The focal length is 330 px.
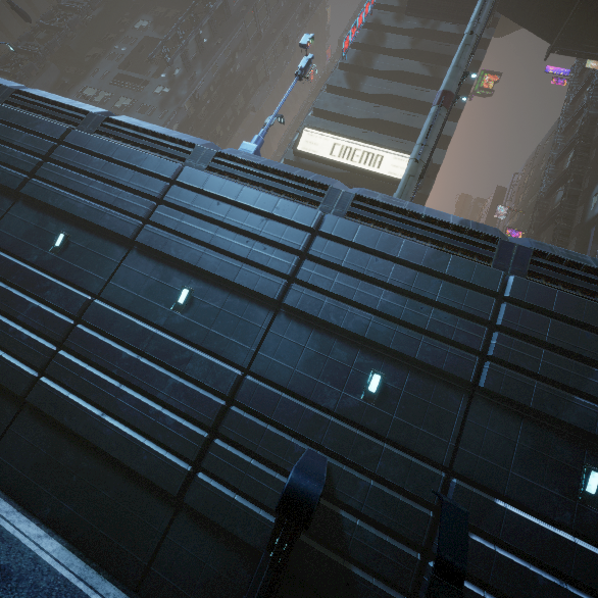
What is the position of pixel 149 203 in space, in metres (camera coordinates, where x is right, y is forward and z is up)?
(-5.62, 12.05, 3.60)

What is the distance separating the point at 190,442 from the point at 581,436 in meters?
10.2

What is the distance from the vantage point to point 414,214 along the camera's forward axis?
37.6 ft

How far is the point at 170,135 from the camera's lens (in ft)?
45.6

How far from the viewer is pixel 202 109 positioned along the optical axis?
131 feet

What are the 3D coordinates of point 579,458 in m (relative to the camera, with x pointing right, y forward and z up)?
(6.96, 8.39, -3.96)

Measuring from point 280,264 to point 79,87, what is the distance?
4270 cm

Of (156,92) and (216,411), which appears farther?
(156,92)

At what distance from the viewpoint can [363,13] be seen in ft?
97.6

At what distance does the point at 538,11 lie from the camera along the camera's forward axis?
25.0m

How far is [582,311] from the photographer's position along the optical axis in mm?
9329

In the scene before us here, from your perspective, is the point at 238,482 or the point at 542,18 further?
the point at 542,18

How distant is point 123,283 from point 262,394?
6.32 metres

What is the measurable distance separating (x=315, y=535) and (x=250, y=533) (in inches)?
64.2

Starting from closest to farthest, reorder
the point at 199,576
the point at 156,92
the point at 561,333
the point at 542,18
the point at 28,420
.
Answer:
1. the point at 199,576
2. the point at 561,333
3. the point at 28,420
4. the point at 542,18
5. the point at 156,92

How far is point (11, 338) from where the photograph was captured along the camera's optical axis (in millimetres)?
10738

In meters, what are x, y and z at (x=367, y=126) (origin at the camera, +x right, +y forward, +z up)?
(5.97, 28.11, 15.10)

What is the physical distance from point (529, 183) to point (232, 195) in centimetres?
4203

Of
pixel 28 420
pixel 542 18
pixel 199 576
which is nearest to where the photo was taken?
pixel 199 576

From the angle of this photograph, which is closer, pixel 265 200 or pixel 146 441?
pixel 146 441

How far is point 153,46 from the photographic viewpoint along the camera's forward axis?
39.5 m

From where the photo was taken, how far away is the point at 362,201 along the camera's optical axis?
1189cm

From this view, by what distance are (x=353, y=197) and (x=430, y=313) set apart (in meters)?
4.99
